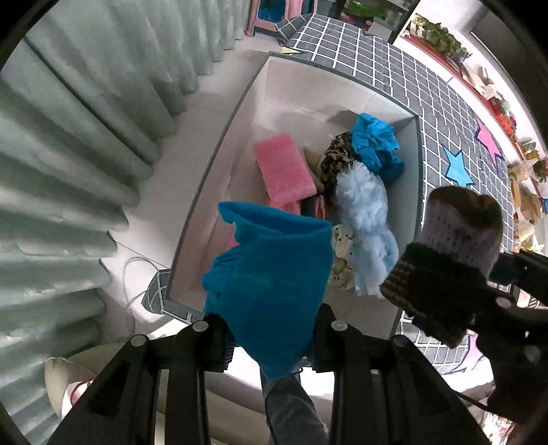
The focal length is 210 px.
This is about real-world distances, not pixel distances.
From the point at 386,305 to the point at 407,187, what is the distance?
0.129 m

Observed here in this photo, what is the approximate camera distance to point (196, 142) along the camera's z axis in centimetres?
81.7

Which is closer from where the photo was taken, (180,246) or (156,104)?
(180,246)

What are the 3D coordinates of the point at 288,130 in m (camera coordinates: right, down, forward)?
(0.027, -0.142, 0.265)

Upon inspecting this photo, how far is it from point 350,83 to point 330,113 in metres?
0.071

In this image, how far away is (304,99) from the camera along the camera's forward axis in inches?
9.60

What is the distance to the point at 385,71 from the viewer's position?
30.3 cm

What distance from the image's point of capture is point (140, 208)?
0.771m

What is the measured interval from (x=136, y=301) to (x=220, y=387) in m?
0.508

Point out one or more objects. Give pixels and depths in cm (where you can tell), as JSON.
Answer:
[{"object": "teal cloth", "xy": [271, 274]}, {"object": "cable", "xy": [125, 279]}, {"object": "blue cloth", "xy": [377, 144], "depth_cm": 19.3}, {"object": "open white box", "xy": [212, 185]}, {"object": "pink towel", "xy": [284, 168], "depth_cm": 19.2}]

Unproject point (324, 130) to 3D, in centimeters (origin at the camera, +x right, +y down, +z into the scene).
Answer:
(8.0, -14.8, 27.0)

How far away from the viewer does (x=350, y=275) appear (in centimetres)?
22.6

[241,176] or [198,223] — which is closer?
[198,223]

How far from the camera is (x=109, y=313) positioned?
0.709 metres

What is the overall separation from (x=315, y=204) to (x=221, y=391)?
89.9 centimetres

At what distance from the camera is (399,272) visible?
2.64 inches

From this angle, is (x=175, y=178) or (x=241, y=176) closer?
(x=241, y=176)

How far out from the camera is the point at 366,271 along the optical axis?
172mm
